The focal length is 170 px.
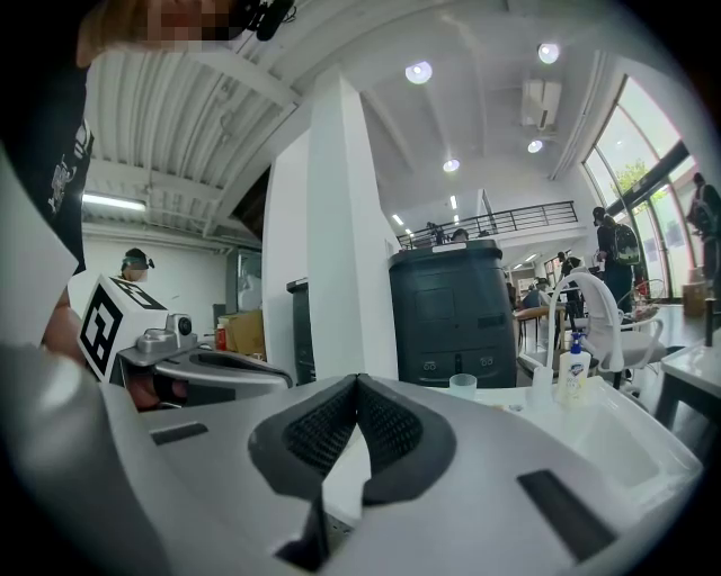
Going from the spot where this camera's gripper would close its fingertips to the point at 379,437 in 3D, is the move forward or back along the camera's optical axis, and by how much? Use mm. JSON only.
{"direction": "back", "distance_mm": 27}

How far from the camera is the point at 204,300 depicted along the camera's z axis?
8.505ft

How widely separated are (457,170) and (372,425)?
254.41 inches

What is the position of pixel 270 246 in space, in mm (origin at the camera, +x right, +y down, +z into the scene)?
(-714, -331, 1235)

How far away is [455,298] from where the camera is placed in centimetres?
61.6

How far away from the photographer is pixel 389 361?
573 mm

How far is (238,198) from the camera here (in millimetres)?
1761

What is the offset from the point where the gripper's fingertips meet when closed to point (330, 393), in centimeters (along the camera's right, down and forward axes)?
(-0.9, 0.3, -2.5)

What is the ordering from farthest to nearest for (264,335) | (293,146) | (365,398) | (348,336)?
1. (293,146)
2. (264,335)
3. (348,336)
4. (365,398)

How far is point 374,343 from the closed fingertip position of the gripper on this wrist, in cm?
41.1

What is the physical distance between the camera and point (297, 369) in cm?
105.9

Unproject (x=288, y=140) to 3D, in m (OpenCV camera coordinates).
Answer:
(-0.635, -1.310, 1.147)

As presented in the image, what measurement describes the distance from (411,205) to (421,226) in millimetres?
888

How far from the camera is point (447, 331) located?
0.615 meters

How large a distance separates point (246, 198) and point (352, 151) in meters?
2.066

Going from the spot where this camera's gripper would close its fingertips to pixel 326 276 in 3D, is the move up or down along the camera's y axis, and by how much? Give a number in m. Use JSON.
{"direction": "up", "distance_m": 0.093}

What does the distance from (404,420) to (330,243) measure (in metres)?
0.516

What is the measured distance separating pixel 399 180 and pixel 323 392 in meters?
5.957

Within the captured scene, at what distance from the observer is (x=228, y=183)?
1495mm

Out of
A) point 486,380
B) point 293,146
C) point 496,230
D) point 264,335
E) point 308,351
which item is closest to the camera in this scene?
point 486,380

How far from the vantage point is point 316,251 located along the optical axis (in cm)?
55.9

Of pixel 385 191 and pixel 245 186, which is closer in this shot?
pixel 245 186

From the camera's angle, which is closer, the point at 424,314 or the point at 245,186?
the point at 424,314

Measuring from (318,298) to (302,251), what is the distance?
3.330 feet

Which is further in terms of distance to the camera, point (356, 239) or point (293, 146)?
point (293, 146)

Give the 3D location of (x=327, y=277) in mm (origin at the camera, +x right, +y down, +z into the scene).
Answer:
(-107, -36, 527)

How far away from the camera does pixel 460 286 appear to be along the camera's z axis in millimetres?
615
